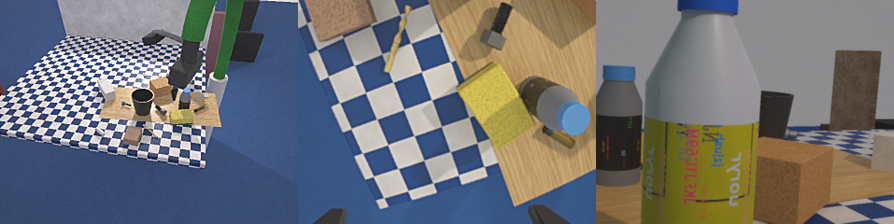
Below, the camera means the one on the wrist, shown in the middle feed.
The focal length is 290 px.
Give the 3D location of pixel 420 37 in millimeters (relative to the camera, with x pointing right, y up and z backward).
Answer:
(-30, 87, -329)

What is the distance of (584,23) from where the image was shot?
336 millimetres

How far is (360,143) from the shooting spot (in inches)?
14.11

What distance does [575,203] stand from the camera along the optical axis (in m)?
1.274

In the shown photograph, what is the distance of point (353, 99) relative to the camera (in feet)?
1.125

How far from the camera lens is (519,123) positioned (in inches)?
12.94

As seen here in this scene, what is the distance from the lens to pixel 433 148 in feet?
1.205

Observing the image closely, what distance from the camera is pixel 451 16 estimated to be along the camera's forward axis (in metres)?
0.325

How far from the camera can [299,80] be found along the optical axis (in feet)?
3.379

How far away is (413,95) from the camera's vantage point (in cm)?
34.7

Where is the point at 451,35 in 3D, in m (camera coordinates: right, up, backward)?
(0.006, 0.089, -0.331)
